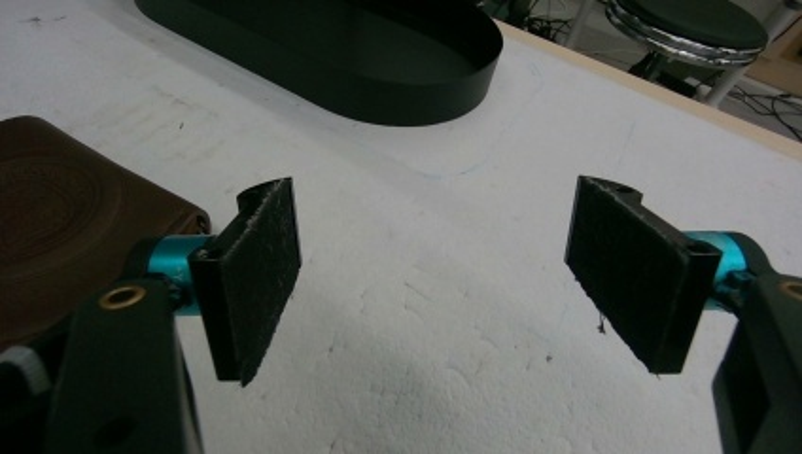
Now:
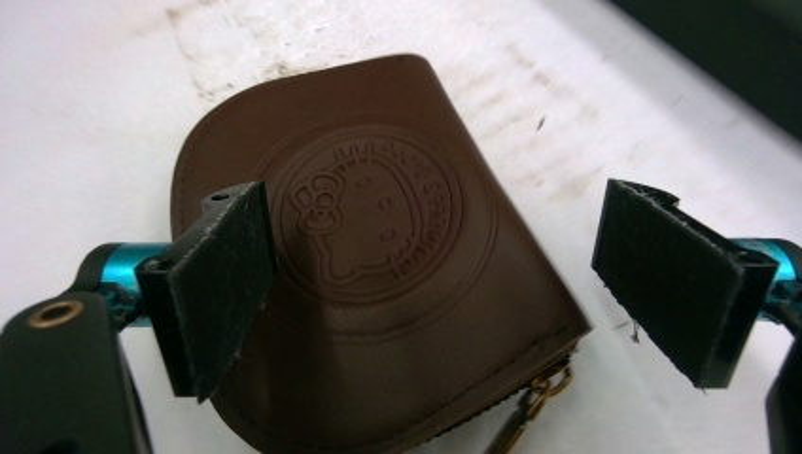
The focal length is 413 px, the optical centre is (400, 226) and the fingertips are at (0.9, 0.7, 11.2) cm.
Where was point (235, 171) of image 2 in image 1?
out of view
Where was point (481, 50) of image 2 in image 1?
[132, 92]
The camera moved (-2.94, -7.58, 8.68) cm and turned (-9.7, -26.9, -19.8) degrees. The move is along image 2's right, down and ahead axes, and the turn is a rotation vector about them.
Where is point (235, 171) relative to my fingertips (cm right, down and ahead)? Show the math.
Same point in image 1: out of view, so can't triangulate
Estimated depth ≈ 11.0 cm
Right of the camera = (x - centre x) × depth / focal length = (235 - 400) × 11.0 / 413 = -4.4 cm
Down from the camera = (y - centre y) × depth / focal length = (171 - 226) × 11.0 / 413 = -1.5 cm
From the fingertips = (right, down, depth) - fingertips = (-4.4, -1.5, 11.0) - (0.9, 0.7, 11.2) = (-5.3, -2.2, -0.2) cm
If I closed now, would that point be between the fingertips? no
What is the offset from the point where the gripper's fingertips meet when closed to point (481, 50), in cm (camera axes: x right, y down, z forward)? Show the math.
Same point in image 1: (132, 92)
Lens distortion: small
With the camera's turn undone = (132, 92) rotated by (9.7, 26.9, 19.8) degrees = (408, -12)
Shift in x = 408 - 481 = -73 px
Pixels from centre = 408 - 400 = 8 px
Depth = (focal length × move right - pixels from centre × move ahead) / shift = (413 × (-2.94) - 8 × 8.68) / (-73) = (-1214.22 - 69.44) / (-73) = -1283.66 / (-73) = 17.6 cm
Right of the camera = (x - centre x) × depth / focal length = (481 - 400) × 17.6 / 413 = 3.5 cm
Down from the camera = (y - centre y) × depth / focal length = (50 - 226) × 17.6 / 413 = -7.5 cm
From the fingertips = (right, down, depth) - fingertips = (3.5, -7.5, 17.6) - (0.9, 0.7, 11.2) = (2.6, -8.2, 6.4) cm
If I closed now, would that point be between the fingertips? no
